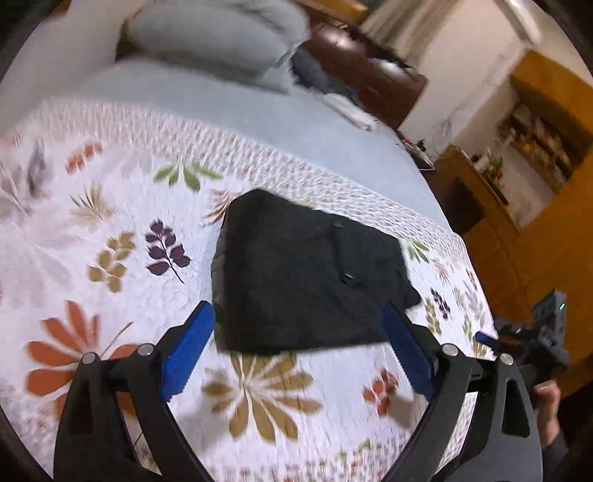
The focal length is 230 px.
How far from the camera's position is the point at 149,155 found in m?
0.342

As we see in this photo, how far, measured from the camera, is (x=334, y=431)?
0.214 meters

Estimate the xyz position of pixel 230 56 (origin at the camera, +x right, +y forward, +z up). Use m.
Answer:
(-0.257, 0.618, 0.706)

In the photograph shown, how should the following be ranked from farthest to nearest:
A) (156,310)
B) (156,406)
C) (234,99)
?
(234,99) → (156,310) → (156,406)

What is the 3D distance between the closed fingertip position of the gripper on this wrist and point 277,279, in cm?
14.7

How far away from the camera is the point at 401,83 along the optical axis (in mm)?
1356

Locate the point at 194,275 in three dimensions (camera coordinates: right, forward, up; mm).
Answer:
(-134, 272, -42)

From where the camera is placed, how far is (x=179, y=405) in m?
0.165

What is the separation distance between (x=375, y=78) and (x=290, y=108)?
110.7 cm

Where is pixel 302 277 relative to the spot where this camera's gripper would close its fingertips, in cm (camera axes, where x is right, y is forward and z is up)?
(0.7, 16.1, -1.0)

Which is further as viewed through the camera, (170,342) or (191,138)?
(191,138)

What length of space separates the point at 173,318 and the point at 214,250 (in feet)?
0.397

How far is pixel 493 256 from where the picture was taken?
1306mm

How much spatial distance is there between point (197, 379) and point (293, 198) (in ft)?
1.269

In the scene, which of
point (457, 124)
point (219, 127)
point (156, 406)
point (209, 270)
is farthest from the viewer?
point (457, 124)

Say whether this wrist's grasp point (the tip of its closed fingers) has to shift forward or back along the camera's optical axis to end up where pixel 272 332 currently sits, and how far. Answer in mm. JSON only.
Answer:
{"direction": "forward", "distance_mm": 101}

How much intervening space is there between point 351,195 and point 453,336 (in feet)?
1.510

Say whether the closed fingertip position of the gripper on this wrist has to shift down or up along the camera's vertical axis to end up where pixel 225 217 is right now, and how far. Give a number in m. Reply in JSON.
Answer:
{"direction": "up", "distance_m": 0.077}

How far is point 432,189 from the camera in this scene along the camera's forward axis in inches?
80.42

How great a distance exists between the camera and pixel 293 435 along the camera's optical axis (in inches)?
7.64

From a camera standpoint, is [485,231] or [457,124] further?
[457,124]

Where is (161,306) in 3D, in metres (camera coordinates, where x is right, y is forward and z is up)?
(-0.159, 0.222, -0.073)

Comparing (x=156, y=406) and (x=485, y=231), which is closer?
(x=156, y=406)

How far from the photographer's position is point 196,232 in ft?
1.028

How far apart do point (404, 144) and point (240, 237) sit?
1.773 meters

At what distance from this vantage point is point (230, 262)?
0.926 ft

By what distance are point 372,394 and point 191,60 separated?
1.150 metres
